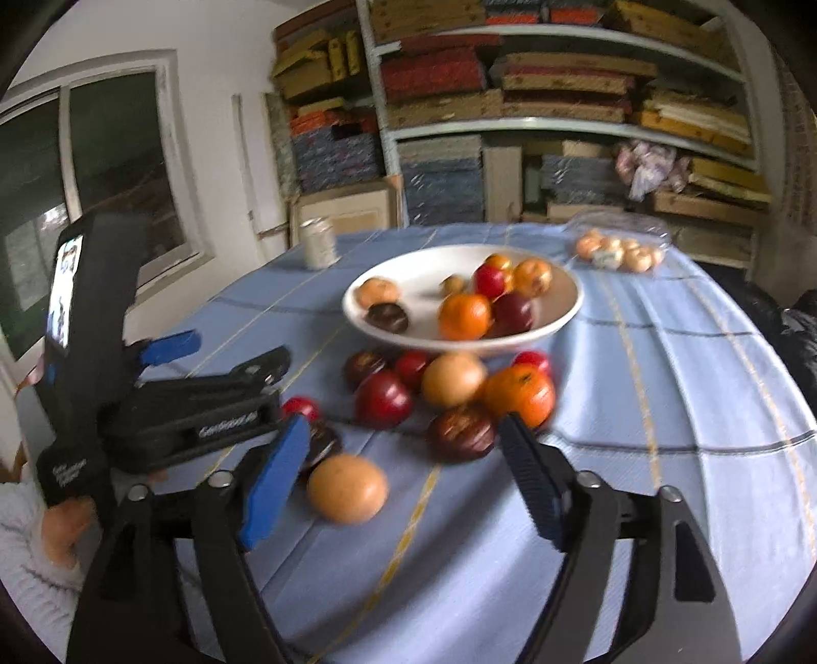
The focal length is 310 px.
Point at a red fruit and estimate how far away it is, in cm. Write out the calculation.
Position in the image: (384, 402)
Edge pixels: (357, 420), (404, 385)
Span in the image = sqrt((404 - 357)^2 + (420 - 385)^2) = 59 px
Actual span ≈ 4.2 cm
Depth = focal length * actual span / span in the image = 310 * 4.2 / 59 = 22.1 cm
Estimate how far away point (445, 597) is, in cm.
11.2
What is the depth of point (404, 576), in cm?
12.7
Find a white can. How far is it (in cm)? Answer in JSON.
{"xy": [316, 234], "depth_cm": 52.9}
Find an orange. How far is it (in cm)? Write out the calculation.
Position in the image: (463, 316)
Edge pixels: (438, 316), (491, 316)
Span in the image = 491 - 438 = 53 px
Actual span ≈ 4.6 cm
Depth = focal length * actual span / span in the image = 310 * 4.6 / 53 = 26.9 cm
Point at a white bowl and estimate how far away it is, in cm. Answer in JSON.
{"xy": [418, 273], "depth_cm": 42.5}
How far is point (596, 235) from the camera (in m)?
0.44
